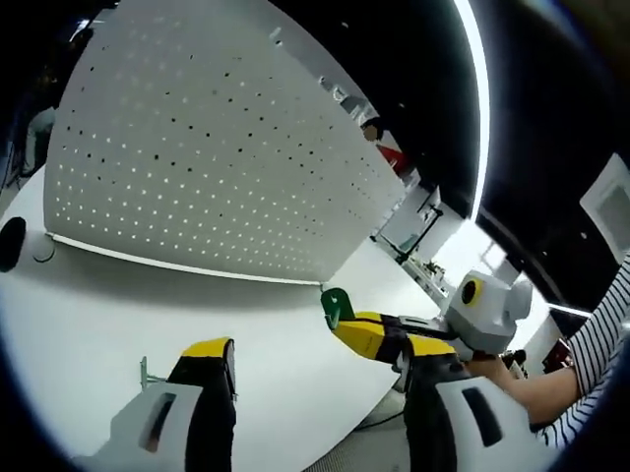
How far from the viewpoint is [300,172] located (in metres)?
0.326

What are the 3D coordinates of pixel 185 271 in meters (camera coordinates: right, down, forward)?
(-0.234, 0.053, 0.318)

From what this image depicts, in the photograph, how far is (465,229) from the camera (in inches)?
166.47

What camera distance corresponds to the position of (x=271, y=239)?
390 mm

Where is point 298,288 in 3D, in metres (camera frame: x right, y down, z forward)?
(-0.046, 0.119, 0.524)

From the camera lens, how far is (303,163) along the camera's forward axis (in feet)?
1.039

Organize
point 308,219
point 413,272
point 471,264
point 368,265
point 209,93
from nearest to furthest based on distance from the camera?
1. point 209,93
2. point 308,219
3. point 368,265
4. point 413,272
5. point 471,264

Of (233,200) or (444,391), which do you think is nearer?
(444,391)

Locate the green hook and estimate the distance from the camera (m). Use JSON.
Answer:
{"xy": [337, 305], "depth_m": 0.171}

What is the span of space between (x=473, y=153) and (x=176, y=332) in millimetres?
3883

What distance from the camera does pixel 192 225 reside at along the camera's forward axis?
280 mm

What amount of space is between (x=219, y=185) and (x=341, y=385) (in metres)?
0.404

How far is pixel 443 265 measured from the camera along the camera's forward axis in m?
4.266

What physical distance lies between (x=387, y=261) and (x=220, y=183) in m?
1.596

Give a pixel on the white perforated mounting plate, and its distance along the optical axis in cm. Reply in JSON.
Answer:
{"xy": [207, 167], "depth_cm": 23.9}

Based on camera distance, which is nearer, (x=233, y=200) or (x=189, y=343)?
(x=189, y=343)

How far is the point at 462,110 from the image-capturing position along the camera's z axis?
6.051 ft

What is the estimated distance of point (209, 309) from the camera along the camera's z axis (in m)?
0.295

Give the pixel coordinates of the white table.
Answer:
[89,324]

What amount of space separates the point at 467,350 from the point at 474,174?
164.86 inches
